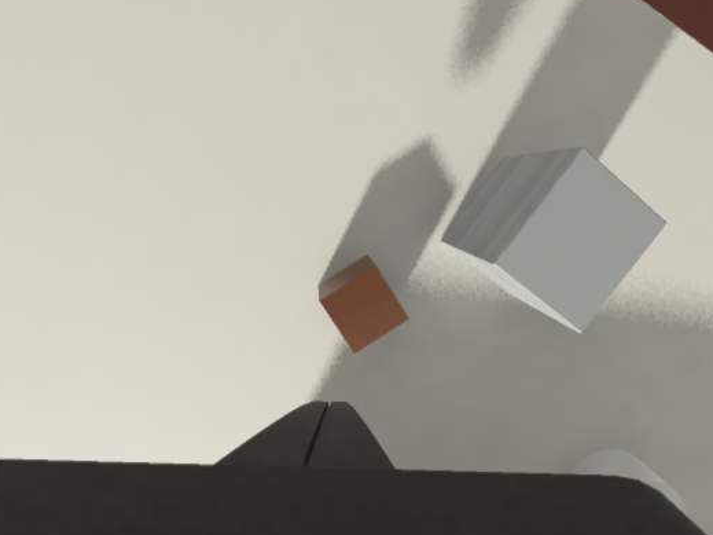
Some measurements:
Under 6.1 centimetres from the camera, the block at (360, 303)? no
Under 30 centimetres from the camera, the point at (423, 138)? yes
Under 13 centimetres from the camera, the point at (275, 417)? no
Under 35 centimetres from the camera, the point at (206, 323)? yes
